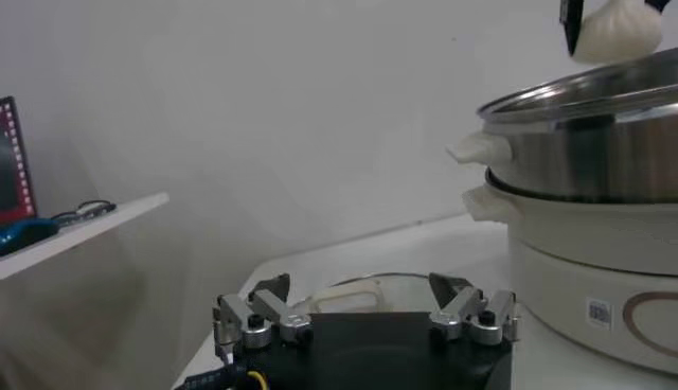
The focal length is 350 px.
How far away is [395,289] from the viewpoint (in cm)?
49.2

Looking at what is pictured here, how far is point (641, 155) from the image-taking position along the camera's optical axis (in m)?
0.218

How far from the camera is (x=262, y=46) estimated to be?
65.5cm

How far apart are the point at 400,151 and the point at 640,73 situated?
366 millimetres

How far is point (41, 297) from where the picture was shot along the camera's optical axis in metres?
0.871

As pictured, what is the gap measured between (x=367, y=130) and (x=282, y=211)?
9.58 inches

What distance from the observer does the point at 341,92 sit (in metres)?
0.661

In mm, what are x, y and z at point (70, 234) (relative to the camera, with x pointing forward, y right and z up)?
(452, -357, -48)

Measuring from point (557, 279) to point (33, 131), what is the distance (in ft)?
3.258

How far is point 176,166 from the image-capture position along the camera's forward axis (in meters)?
0.737

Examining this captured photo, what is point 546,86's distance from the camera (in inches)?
16.84

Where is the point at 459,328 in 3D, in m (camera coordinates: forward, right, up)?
(0.154, 0.052, -0.057)

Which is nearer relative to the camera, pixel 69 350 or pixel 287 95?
pixel 287 95

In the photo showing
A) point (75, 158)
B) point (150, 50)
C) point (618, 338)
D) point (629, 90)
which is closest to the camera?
point (618, 338)

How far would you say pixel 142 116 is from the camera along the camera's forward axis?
0.715 m

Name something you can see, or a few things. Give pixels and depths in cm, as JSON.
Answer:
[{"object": "cover", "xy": [360, 287], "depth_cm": 39.6}]

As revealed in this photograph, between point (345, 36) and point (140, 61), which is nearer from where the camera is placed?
point (345, 36)

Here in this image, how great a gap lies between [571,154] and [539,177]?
0.036 meters
